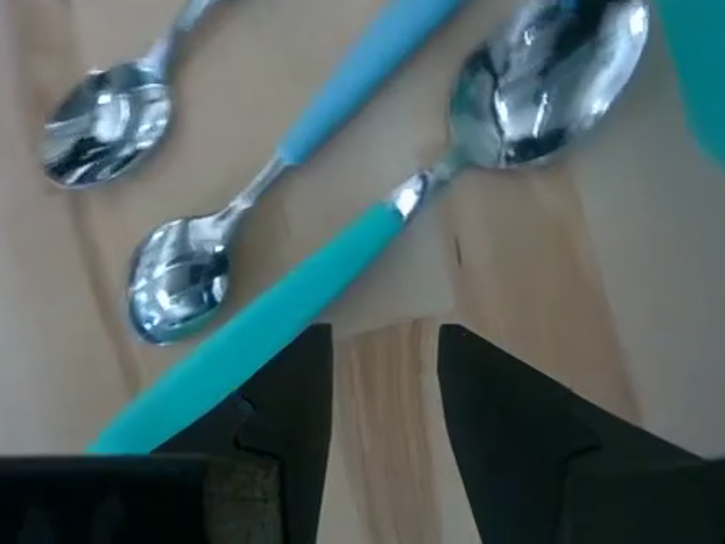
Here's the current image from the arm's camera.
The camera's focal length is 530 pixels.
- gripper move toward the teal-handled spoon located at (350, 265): Left: 0.01 m, up: 0.00 m, forward: 0.04 m.
